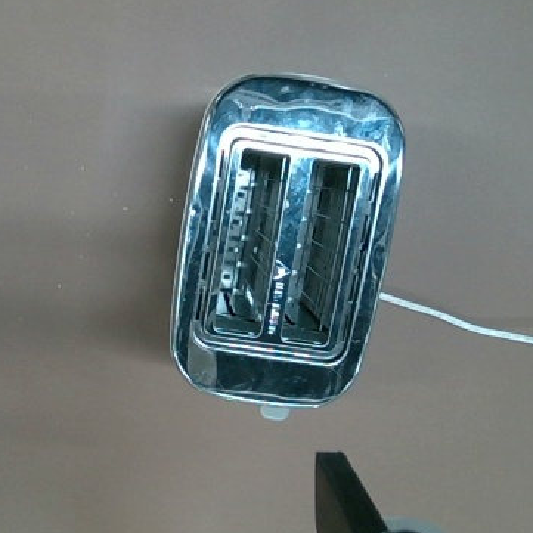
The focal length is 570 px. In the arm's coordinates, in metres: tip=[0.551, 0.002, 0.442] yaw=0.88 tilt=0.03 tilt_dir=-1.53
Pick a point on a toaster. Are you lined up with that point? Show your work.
Toaster: at (287, 263)
Going straight down, the gripper lands at: (175, 285)
Gap right in the picture ≈ 0.083 m
Gap up in the picture ≈ 0.017 m
Picture right, in the arm's axes = (cos(yaw), sin(yaw)) = (cos(0.88), sin(0.88)) = (0.637, 0.771)
Picture up, in the arm's axes = (-sin(yaw), cos(yaw)) = (-0.771, 0.637)
Move = gap right × picture right + gap up × picture up = 0.083 × (0.637, 0.771) + 0.017 × (-0.771, 0.637) = (0.040, 0.075) m
New position = tip + move = (0.551, 0.002) + (0.040, 0.075) = (0.591, 0.077) m
Length of the move = √(0.040² + 0.075²) = 0.085 m
Lined up (within 0.02 m)? 0.085 ≥ 0.02, so no
